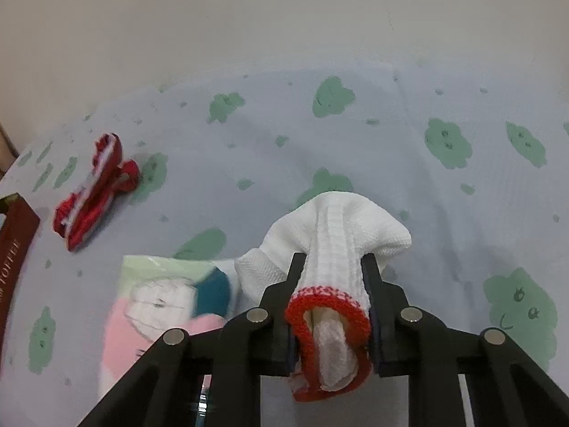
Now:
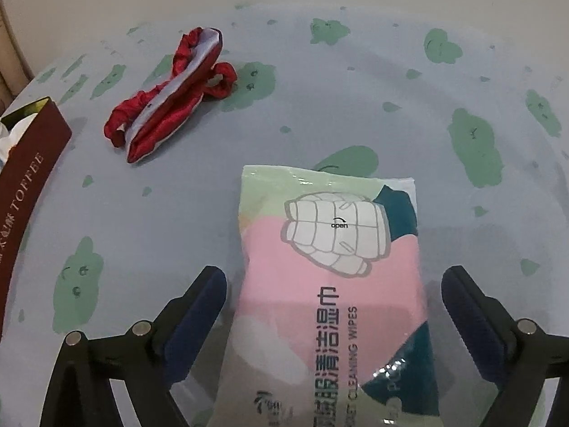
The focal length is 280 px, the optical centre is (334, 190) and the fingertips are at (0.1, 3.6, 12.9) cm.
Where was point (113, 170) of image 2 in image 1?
[63, 255]
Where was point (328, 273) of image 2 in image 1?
[143, 340]
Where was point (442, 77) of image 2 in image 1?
[318, 135]
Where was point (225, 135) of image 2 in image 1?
[126, 227]
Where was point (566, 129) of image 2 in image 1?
[477, 155]
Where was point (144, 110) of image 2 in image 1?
[72, 210]
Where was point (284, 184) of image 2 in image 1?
[142, 271]
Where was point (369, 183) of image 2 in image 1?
[203, 266]
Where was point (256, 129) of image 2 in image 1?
[145, 220]
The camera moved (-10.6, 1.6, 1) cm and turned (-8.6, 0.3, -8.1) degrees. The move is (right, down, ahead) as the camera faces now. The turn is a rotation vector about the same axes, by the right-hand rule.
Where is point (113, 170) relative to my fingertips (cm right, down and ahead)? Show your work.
Same point in image 1: (63, 255)
Lens distortion: too large to triangulate
Depth ≈ 16.2 cm
Right of the camera ≈ -16.7 cm
Down from the camera ≈ -1.5 cm
From the fingertips = (right, down, depth) − fingertips = (-16.7, -1.5, 16.2) − (0.1, 3.6, 12.9) = (-16.8, -5.1, 3.3) cm
Between the fingers? no
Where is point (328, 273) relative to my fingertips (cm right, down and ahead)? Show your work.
Same point in image 1: (143, 340)
Lens distortion: too large to triangulate
Depth ≈ 10.4 cm
Right of the camera = (x − centre x) × depth / focal length = (328 − 334) × 10.4 / 280 = -0.2 cm
Down from the camera = (y − centre y) × depth / focal length = (273 − 190) × 10.4 / 280 = 3.1 cm
From the fingertips = (right, down, depth) − fingertips = (-0.2, 3.1, 10.4) − (0.1, 3.6, 12.9) = (-0.3, -0.5, -2.5) cm
Between the fingers? maybe
